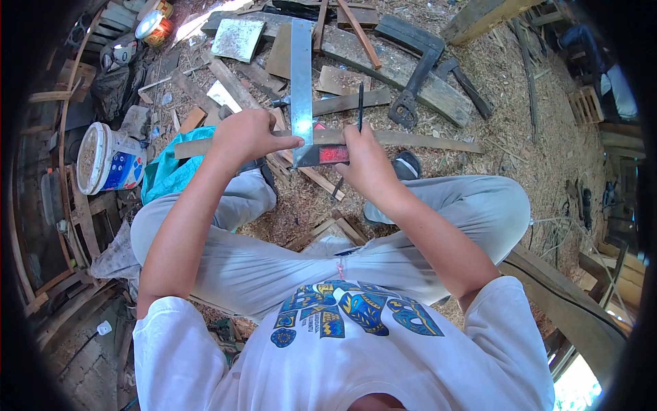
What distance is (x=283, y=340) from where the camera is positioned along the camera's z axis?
21.2 cm

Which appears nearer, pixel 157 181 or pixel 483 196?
pixel 483 196

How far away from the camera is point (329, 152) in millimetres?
390

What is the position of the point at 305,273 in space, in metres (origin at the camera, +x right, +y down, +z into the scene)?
(-0.052, 0.121, 0.400)

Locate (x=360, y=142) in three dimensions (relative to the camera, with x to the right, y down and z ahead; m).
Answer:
(0.047, -0.111, 0.323)

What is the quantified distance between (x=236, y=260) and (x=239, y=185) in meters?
0.289

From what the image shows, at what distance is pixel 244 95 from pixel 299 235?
559mm

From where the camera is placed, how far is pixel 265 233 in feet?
2.571

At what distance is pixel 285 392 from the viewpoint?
133 mm

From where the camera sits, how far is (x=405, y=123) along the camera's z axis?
0.656 meters

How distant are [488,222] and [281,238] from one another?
67.2cm

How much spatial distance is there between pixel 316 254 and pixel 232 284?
0.280 m

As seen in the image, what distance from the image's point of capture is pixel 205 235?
0.262 m

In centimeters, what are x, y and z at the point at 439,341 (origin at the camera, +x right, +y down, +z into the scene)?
(11.9, 14.4, 17.7)

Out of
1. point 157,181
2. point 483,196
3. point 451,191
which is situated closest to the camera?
point 483,196

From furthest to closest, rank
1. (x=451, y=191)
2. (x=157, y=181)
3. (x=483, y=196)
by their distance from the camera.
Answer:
(x=157, y=181)
(x=451, y=191)
(x=483, y=196)

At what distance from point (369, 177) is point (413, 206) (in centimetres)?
8.1

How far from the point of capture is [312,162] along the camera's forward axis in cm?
37.7

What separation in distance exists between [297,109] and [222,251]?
0.930 ft

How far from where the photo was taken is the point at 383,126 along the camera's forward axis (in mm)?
674

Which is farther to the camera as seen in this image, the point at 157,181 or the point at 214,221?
the point at 157,181

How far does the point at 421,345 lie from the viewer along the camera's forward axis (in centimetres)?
17.2

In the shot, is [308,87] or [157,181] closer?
[308,87]
